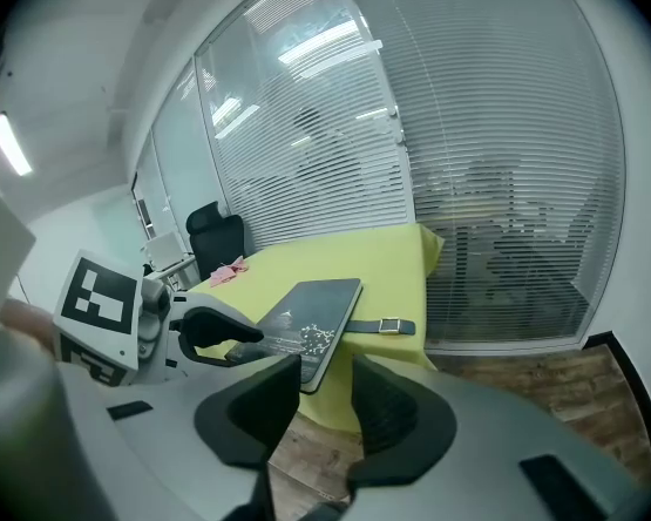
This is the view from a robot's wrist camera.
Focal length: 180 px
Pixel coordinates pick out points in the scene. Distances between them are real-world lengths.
The spot at x=390, y=344 is how far from the spot at x=210, y=337?

0.218 m

What's the depth to the spot at x=390, y=344?

0.185 m

Okay, the spot at x=442, y=310 versus the spot at x=210, y=337: which one's closer to the camera?

the spot at x=210, y=337

Is the spot at x=406, y=292 nearer to the point the photo was taken from than the spot at x=336, y=143? (yes/no)

yes

Can you tell how far the spot at x=287, y=264 is from the camera?

0.568 m

What is the distance between the camera and the spot at x=475, y=248?

0.590 m

